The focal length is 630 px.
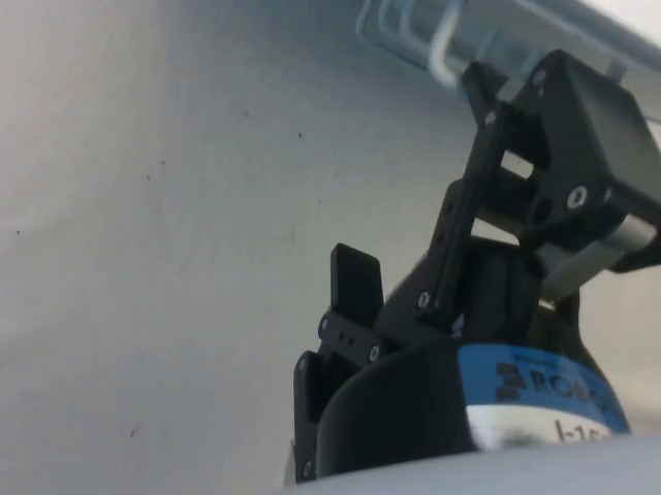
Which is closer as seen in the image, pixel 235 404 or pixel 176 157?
pixel 176 157

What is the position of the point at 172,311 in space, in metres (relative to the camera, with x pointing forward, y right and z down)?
(0.569, -0.144, 0.048)

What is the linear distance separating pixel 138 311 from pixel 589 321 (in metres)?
0.419

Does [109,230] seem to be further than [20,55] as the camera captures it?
Yes

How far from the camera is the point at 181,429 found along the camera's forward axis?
615 millimetres

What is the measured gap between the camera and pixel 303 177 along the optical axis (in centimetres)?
53.0

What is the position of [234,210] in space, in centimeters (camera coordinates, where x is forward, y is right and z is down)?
(53.7, -8.4, -4.1)

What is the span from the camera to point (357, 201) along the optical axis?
1.778ft

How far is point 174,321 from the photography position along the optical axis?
0.572 m

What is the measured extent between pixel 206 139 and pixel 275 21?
108 mm

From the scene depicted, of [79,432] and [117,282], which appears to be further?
[79,432]

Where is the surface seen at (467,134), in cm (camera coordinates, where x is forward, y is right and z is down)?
(52.5, 11.2, -10.4)

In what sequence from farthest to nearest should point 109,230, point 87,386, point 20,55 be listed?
point 87,386 > point 109,230 > point 20,55

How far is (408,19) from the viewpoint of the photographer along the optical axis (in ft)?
1.533

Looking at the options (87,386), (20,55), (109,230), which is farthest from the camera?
(87,386)

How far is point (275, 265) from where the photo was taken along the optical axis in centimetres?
55.9

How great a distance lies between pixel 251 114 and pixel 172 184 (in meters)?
0.088

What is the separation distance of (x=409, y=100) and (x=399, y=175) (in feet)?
0.206

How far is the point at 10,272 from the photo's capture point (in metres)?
0.544

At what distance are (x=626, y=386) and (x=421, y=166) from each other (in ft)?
1.027

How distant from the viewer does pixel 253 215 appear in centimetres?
54.0

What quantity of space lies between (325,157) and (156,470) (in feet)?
1.174

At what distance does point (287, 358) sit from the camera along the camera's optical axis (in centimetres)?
59.4
